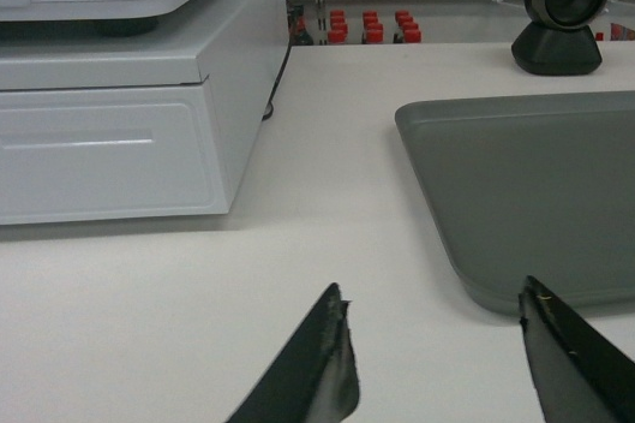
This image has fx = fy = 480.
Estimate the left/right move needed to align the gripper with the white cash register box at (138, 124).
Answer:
14.0 cm left
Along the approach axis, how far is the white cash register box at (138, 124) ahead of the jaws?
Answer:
16.9 cm
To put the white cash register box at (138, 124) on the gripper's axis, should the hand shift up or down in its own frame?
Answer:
down
